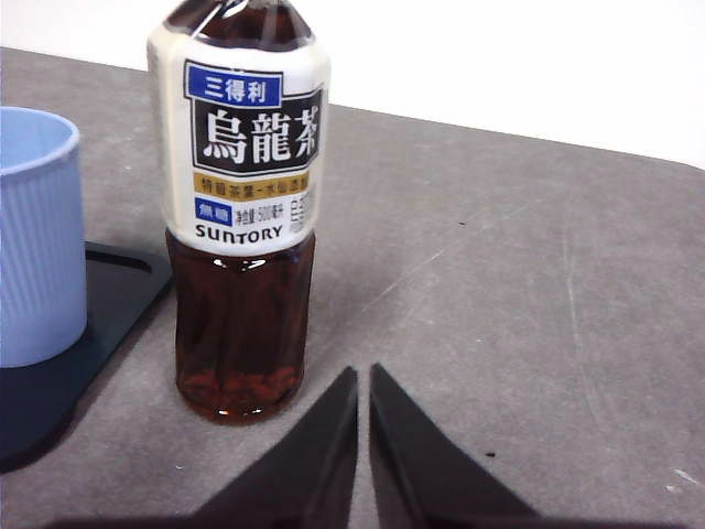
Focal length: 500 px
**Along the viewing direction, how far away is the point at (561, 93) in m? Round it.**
0.66 metres

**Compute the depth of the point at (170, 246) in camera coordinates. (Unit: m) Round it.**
0.20 metres

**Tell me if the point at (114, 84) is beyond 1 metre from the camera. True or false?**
false

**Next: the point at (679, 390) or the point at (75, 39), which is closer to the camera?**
the point at (679, 390)

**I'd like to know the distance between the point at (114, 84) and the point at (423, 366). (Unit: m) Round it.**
0.54 metres

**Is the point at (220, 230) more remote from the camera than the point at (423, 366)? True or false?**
false

